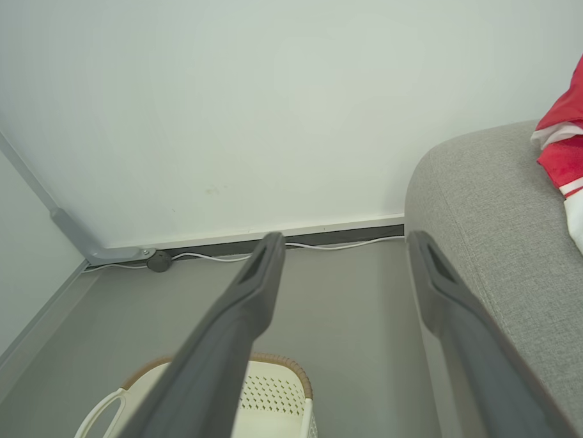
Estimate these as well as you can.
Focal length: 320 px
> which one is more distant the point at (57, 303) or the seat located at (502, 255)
the point at (57, 303)
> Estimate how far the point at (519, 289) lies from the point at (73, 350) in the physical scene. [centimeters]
93.5 centimeters
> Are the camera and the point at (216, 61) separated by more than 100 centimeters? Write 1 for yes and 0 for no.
0
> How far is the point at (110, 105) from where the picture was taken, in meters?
0.737 meters
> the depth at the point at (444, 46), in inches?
21.2 inches
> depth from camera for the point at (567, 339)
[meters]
0.195 meters
